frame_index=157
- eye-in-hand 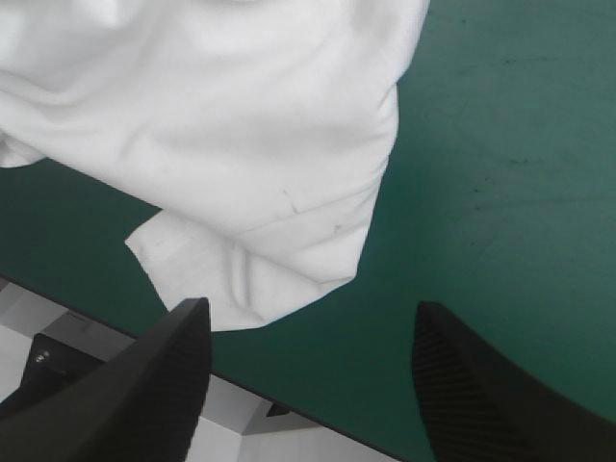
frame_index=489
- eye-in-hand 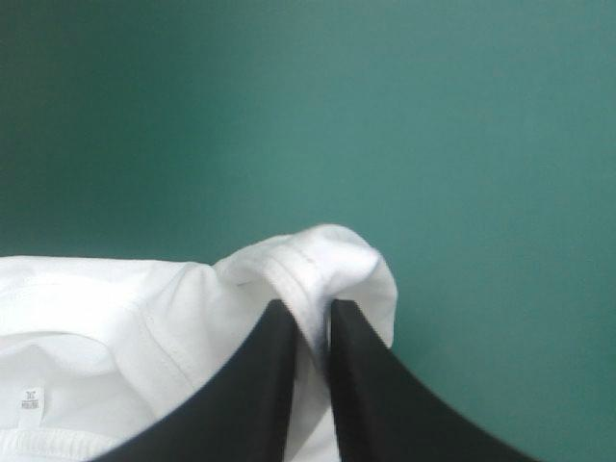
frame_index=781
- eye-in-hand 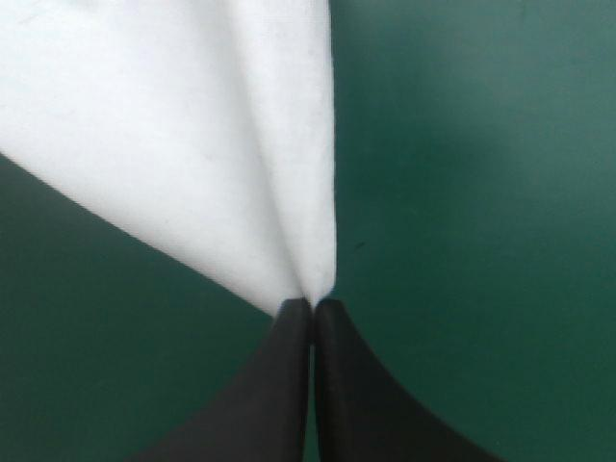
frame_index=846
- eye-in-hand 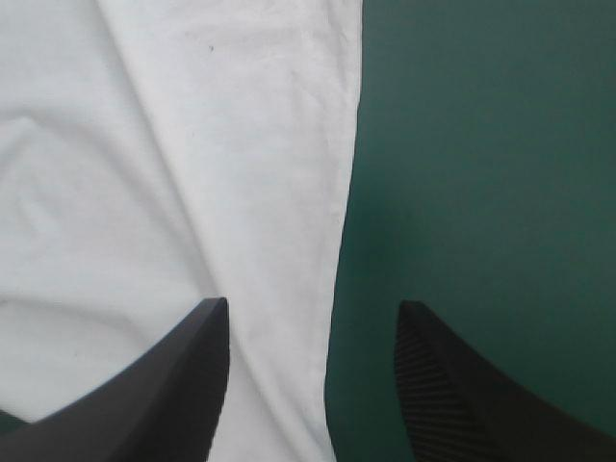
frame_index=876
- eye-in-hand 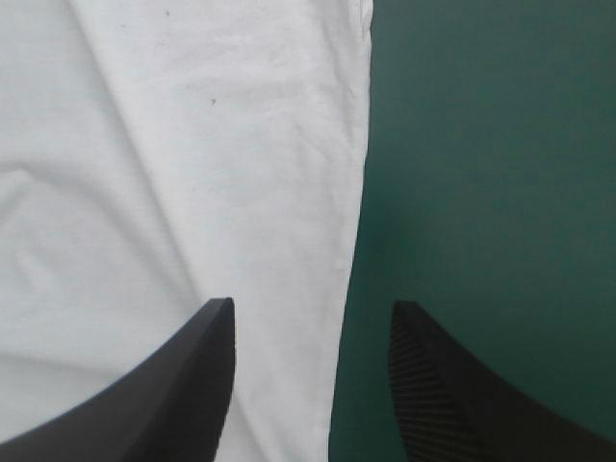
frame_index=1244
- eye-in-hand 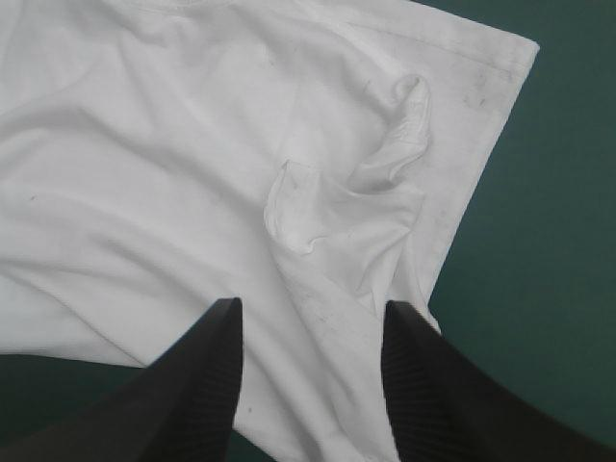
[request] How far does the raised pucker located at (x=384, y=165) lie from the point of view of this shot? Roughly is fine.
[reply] It's 11 inches away.
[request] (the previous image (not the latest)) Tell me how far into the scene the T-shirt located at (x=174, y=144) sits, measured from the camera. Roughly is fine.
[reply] Estimated at 10 inches.
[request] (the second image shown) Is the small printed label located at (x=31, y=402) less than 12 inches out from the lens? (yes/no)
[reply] yes
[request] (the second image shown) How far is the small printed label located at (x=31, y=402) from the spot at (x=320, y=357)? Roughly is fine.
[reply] Close to 6 inches.
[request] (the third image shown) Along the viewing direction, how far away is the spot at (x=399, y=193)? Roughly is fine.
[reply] The camera is 7 inches from the spot at (x=399, y=193).
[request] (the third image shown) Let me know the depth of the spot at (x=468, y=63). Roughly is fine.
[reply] The camera is 6 inches from the spot at (x=468, y=63).
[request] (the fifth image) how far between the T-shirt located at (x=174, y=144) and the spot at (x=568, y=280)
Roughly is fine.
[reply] approx 9 inches
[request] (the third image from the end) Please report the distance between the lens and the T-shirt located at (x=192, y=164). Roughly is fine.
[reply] Somewhere near 10 inches.
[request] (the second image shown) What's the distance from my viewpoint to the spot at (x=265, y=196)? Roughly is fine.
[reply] About 9 inches from the camera.
